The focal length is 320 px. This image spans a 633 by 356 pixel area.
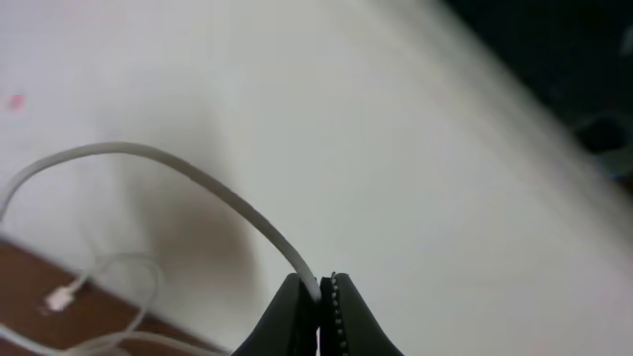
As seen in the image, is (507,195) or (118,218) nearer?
(507,195)

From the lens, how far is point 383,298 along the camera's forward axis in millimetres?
281

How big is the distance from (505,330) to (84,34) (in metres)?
0.393

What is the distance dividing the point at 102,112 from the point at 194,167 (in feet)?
0.228

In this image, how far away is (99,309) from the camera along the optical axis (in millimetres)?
326

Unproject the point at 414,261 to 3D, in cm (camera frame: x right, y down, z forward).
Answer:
(7.6, 6.6, 25.5)

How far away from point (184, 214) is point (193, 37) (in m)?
0.136

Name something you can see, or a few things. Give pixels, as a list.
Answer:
- white cable [199, 178]

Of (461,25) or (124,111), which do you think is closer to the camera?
(461,25)

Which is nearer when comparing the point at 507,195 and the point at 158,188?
the point at 507,195

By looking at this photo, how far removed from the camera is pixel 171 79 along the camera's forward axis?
19.7 cm

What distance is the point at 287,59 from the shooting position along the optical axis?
0.603 feet

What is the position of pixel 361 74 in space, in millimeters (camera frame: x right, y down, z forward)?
(24, -59, 184)

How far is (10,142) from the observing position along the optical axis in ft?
0.782

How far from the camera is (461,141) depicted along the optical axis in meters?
0.199

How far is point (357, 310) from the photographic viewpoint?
7.1cm

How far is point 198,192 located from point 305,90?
0.376 ft

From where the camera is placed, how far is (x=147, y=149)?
0.744ft
